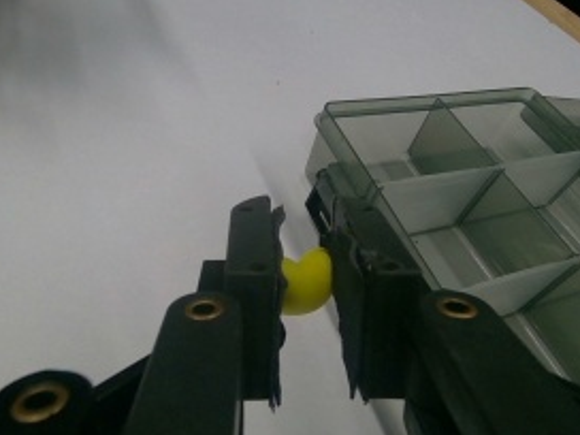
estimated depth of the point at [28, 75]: 237 mm.
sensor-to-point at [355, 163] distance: 185 mm.
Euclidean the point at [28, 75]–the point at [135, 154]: 82 mm.
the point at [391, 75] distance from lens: 313 mm.
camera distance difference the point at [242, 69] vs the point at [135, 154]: 63 mm.
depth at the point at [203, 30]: 300 mm.
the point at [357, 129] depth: 218 mm.
